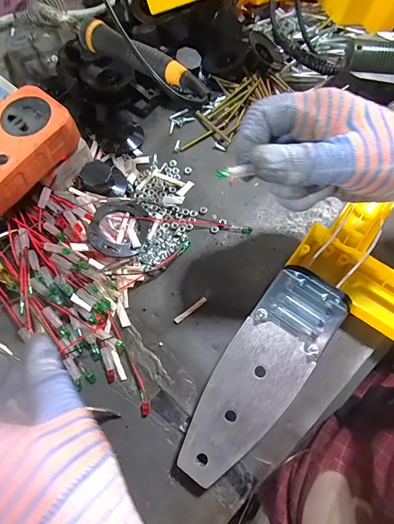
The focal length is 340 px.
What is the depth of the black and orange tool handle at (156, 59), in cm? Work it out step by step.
Edge pixels: (80, 28), (208, 94)
Real size ≈ 11.9 cm
Size in the image = √((208 − 80)² + (94 − 28)²) = 144 px
Depth = focal length × real size / size in the image = 340 × 11.9 / 144 = 28.1 cm
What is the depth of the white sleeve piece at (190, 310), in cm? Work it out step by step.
Edge pixels: (174, 323), (206, 298)
Real size ≈ 3.5 cm
Size in the image = √((206 − 174)² + (323 − 298)²) = 41 px
Depth = focal length × real size / size in the image = 340 × 3.5 / 41 = 29.0 cm
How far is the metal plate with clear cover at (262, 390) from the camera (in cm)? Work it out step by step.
Edge pixels: (323, 280), (190, 478)
Real size ≈ 17.1 cm
Size in the image = √((323 − 190)² + (478 − 280)²) = 239 px
Depth = focal length × real size / size in the image = 340 × 17.1 / 239 = 24.3 cm
